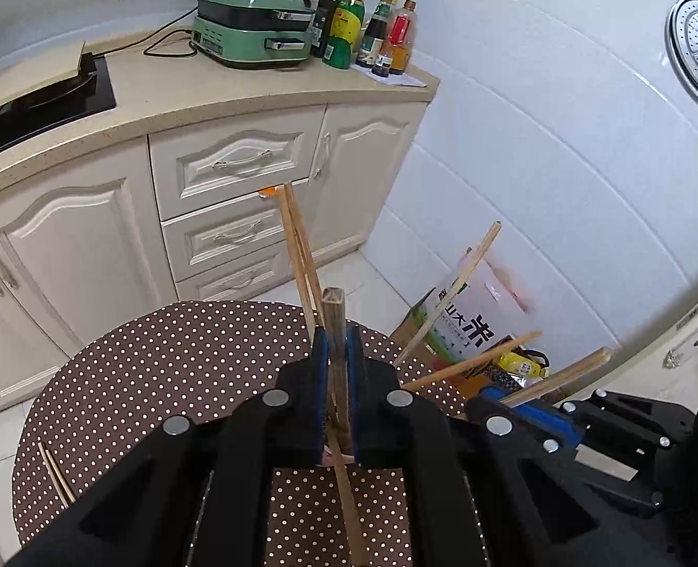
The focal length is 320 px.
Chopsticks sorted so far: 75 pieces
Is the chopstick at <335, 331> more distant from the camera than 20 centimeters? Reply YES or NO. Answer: NO
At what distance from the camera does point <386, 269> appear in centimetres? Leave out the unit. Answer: 135.8
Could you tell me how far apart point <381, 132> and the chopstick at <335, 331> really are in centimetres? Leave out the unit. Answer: 86.6
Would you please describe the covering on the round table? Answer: The round table has a dark brown covering with white polka dots.
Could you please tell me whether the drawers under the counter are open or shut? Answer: They are shut.
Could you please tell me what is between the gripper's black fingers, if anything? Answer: A wooden stick is between the gripper's black fingers.
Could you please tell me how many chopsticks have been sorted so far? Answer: 75 pieces
